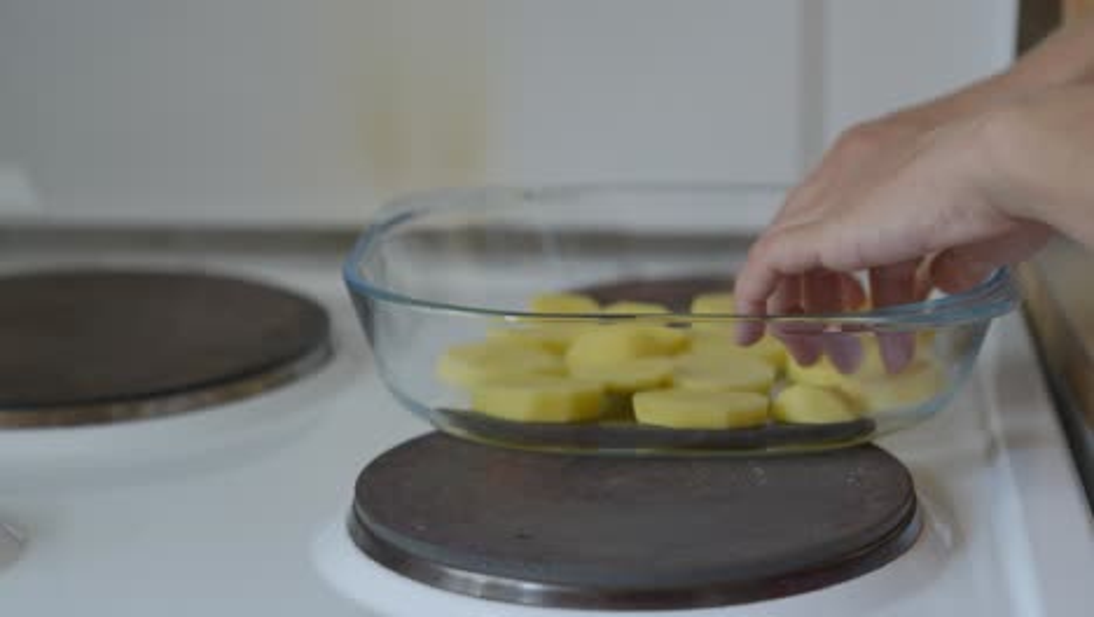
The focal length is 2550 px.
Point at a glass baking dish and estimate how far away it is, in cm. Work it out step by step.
Pixel: (634, 326)
Edges: (349, 288), (966, 372)
Apparent size = sqrt((966 - 349)**2 + (372 - 288)**2) = 623 px
Actual size ~ 22.2 cm
Distance = focal length * actual size / apparent size = 2550 * 22.2 / 623 = 90.9 cm
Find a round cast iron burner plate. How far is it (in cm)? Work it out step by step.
Pixel: (629, 522)
Edges: (349, 522), (919, 527)
Apparent size = sqrt((919 - 349)**2 + (527 - 522)**2) = 570 px
Actual size ~ 17.9 cm
Distance = focal length * actual size / apparent size = 2550 * 17.9 / 570 = 80.1 cm
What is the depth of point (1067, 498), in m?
0.83
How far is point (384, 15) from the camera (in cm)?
114.2
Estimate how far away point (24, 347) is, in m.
1.02
